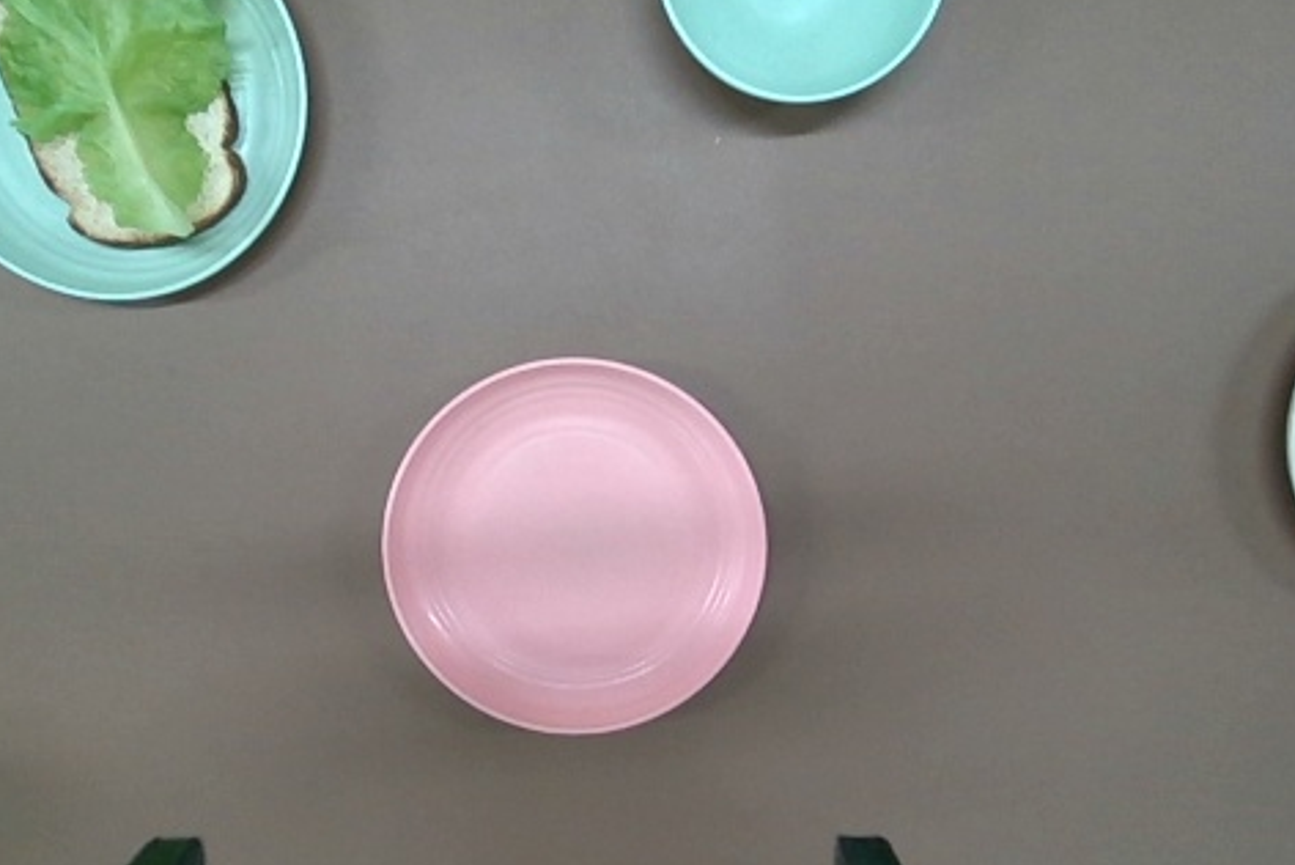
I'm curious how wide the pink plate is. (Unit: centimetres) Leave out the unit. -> 19.8
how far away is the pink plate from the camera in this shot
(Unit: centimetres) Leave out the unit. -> 57.1
